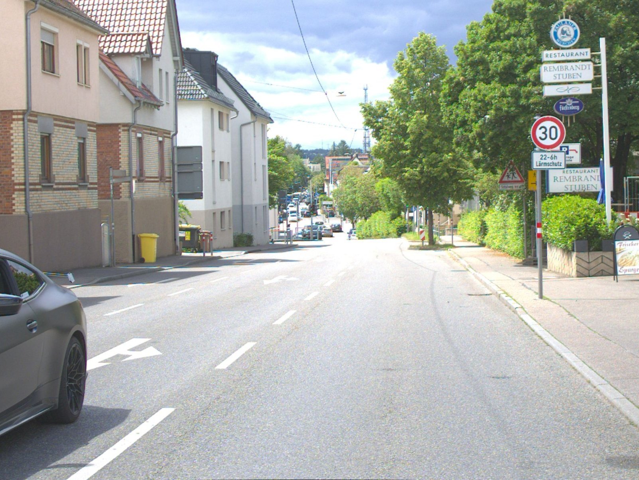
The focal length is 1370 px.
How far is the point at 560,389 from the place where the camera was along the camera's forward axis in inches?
501

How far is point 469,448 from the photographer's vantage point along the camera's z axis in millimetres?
9570

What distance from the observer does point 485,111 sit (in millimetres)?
40600

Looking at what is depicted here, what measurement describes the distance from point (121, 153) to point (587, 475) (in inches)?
1672

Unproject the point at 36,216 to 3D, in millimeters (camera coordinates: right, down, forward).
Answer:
(-7564, -635, 36454)

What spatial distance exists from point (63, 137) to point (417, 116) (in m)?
35.0

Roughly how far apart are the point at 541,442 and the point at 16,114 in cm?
2870

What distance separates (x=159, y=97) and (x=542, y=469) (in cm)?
4405

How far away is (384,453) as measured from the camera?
9382 mm

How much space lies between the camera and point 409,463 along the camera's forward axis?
901cm

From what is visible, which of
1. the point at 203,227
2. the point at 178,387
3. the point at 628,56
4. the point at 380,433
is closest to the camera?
the point at 380,433

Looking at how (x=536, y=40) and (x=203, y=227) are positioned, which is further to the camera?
(x=203, y=227)

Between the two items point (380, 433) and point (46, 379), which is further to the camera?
point (380, 433)

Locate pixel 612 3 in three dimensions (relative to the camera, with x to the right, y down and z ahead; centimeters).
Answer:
(861, -690, 4040)

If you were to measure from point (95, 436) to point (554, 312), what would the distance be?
42.0 ft

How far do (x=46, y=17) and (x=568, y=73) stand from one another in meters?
14.4

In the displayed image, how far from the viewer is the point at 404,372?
14.3 m

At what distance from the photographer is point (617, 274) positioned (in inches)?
1239

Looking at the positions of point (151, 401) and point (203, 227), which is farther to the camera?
point (203, 227)

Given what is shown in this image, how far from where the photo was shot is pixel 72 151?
4027 cm

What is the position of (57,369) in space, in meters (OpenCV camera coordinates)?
(-1.89, 0.93, 9.86)

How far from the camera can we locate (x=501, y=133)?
133ft

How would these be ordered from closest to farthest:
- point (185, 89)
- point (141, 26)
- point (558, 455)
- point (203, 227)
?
1. point (558, 455)
2. point (141, 26)
3. point (185, 89)
4. point (203, 227)
